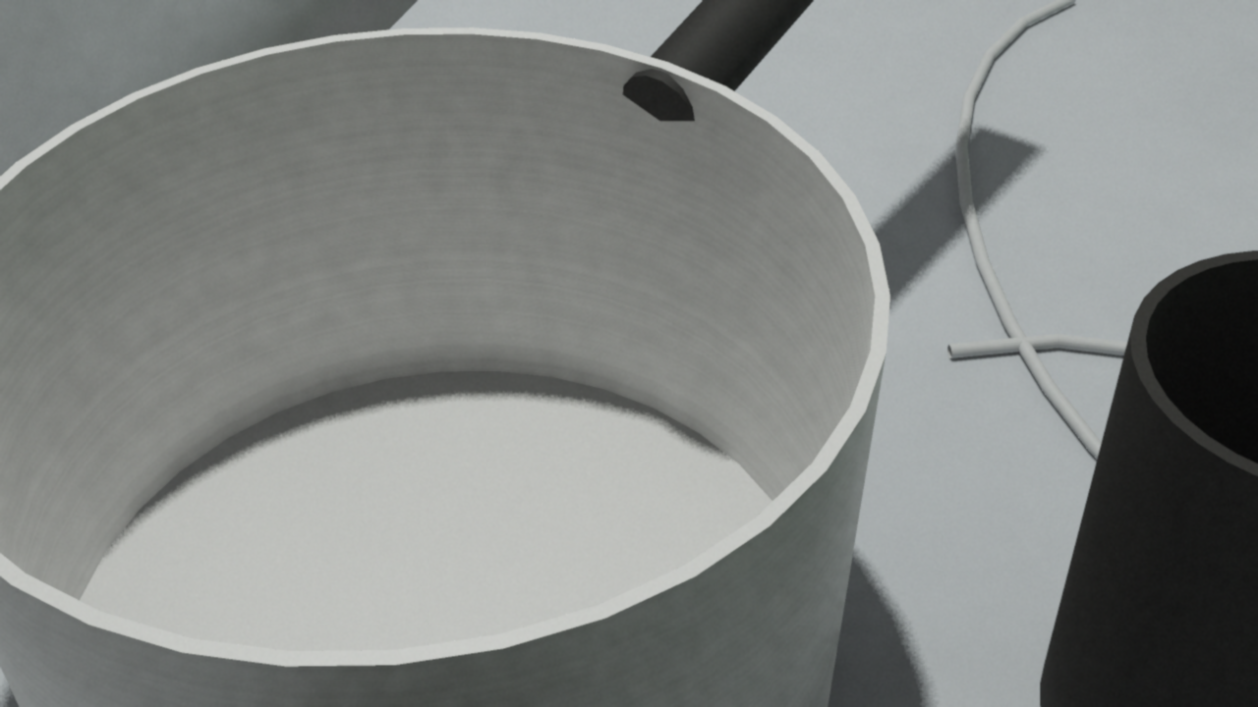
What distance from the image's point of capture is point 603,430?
0.458 m

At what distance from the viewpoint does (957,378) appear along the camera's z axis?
1.573 ft

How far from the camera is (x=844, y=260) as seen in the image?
35.6 centimetres

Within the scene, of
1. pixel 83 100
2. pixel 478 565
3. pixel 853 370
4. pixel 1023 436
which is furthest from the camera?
pixel 83 100

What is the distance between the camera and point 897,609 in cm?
41.4

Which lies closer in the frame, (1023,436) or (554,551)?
(554,551)

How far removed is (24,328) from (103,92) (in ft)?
0.586

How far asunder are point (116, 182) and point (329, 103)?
0.188 ft

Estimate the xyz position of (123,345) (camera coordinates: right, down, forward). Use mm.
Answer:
(-128, -2, 411)

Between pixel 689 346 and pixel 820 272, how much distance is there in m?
0.075

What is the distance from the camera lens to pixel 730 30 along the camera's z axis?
403mm

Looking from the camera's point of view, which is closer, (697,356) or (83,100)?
(697,356)

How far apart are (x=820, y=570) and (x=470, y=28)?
0.173 meters

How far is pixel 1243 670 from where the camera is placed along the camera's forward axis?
12.69 inches

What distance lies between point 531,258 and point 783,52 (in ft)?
0.688

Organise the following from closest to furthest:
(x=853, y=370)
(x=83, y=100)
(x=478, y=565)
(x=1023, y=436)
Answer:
(x=853, y=370) < (x=478, y=565) < (x=1023, y=436) < (x=83, y=100)

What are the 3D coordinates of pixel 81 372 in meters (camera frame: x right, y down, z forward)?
(-0.135, 0.005, 0.400)

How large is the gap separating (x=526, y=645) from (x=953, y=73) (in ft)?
1.312

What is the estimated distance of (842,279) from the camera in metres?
0.359

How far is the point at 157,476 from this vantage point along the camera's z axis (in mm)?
440

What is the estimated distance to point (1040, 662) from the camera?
1.316 feet

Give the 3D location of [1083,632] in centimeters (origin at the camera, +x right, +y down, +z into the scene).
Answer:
(10.0, 6.1, 35.6)
